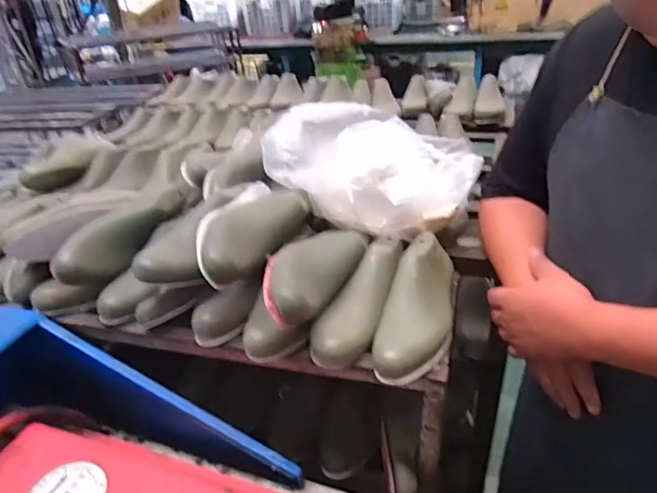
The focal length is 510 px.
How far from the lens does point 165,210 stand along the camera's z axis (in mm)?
864

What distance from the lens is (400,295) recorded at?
2.292 ft

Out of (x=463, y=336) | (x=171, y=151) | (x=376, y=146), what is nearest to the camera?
(x=376, y=146)

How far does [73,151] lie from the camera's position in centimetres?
112.7

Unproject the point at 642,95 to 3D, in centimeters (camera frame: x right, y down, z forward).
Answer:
(37.0, -17.6, 61.8)

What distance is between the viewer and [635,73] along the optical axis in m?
0.635

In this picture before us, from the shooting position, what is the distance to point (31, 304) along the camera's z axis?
2.617 ft

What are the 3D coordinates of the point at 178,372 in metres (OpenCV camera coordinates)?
(-0.284, 0.239, 0.940)

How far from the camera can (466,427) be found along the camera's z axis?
1.018 metres

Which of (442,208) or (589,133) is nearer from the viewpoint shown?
(589,133)

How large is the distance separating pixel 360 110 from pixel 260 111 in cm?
65.7

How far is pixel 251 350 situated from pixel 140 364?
372mm

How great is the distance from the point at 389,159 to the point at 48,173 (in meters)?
0.774

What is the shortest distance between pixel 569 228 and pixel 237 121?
1039 millimetres

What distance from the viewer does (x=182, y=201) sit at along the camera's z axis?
0.895 m

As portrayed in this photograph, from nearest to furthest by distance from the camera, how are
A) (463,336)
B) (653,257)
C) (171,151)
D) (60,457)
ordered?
(653,257) < (60,457) < (463,336) < (171,151)

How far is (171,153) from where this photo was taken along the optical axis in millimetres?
1133

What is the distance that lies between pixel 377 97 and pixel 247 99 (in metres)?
0.501

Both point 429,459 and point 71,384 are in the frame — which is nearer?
point 429,459

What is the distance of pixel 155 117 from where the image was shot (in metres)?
1.607

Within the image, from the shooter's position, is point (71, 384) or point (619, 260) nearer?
point (619, 260)

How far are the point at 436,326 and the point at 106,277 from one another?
50.4 cm

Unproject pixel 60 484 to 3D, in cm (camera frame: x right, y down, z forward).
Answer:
(-33.2, 29.5, 60.1)
